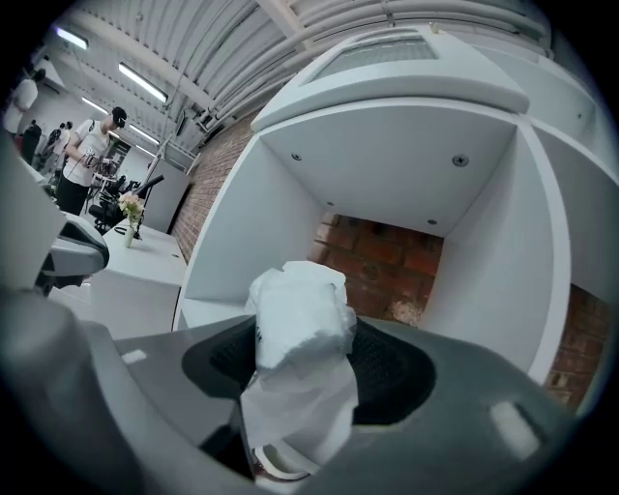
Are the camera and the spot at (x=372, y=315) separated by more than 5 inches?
yes
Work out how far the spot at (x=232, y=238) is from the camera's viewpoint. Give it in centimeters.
roughly 17.8 centimeters
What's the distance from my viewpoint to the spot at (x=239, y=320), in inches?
roughly 2.9 inches
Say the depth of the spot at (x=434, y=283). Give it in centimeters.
roughly 18.7 centimeters
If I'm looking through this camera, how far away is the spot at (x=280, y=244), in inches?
roughly 9.9 inches
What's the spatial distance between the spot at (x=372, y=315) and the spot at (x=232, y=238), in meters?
roughly 0.325 meters
